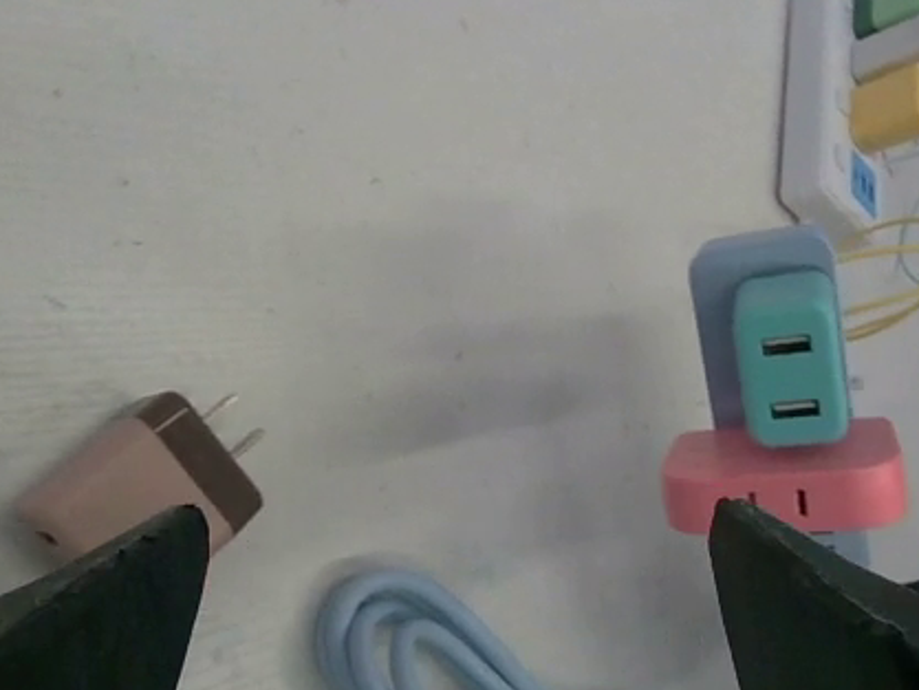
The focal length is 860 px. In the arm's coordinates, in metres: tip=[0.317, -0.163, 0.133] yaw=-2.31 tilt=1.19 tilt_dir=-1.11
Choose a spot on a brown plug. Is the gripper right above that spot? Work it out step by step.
Brown plug: pixel (157, 457)
Spot straight below the gripper: (172, 524)
Gap right in the image ≈ -0.013 m
Gap up in the image ≈ 0.016 m
Image right, in the arm's axes = (cos(yaw), sin(yaw)) = (cos(-2.31), sin(-2.31)) = (-0.674, -0.739)
Image up, in the arm's axes = (-sin(yaw), cos(yaw)) = (0.739, -0.674)
Move = gap right * image right + gap up * image up = -0.013 * (-0.674, -0.739) + 0.016 * (0.739, -0.674) = (0.021, -0.001) m
Target = tip + move = (0.317, -0.163) + (0.021, -0.001) = (0.338, -0.164) m
Distance to move = sqrt(0.021^2 + (-0.001)^2) = 0.021 m
Lined up (within 0.02 m)? 0.021 >= 0.02, so no
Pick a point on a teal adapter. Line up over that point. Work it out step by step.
Teal adapter: pixel (790, 342)
Spot straight below the gripper: (172, 524)
Gap right in the image ≈ 0.107 m
Gap up in the image ≈ 0.046 m
Image right, in the arm's axes = (cos(yaw), sin(yaw)) = (cos(-2.31), sin(-2.31)) = (-0.674, -0.739)
Image up, in the arm's axes = (-sin(yaw), cos(yaw)) = (0.739, -0.674)
Move = gap right * image right + gap up * image up = 0.107 * (-0.674, -0.739) + 0.046 * (0.739, -0.674) = (-0.038, -0.110) m
Target = tip + move = (0.317, -0.163) + (-0.038, -0.110) = (0.279, -0.273) m
Distance to move = sqrt((-0.038)^2 + (-0.110)^2) = 0.116 m
Lined up before moving (within 0.02 m)? 0.116 >= 0.02, so no
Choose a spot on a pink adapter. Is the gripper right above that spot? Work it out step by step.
Pink adapter: pixel (842, 486)
Spot straight below the gripper: (172, 524)
Gap right in the image ≈ 0.117 m
Gap up in the image ≈ 0.009 m
Image right, in the arm's axes = (cos(yaw), sin(yaw)) = (cos(-2.31), sin(-2.31)) = (-0.674, -0.739)
Image up, in the arm's axes = (-sin(yaw), cos(yaw)) = (0.739, -0.674)
Move = gap right * image right + gap up * image up = 0.117 * (-0.674, -0.739) + 0.009 * (0.739, -0.674) = (-0.072, -0.093) m
Target = tip + move = (0.317, -0.163) + (-0.072, -0.093) = (0.245, -0.256) m
Distance to move = sqrt((-0.072)^2 + (-0.093)^2) = 0.118 m
Lined up (within 0.02 m)? 0.118 >= 0.02, so no
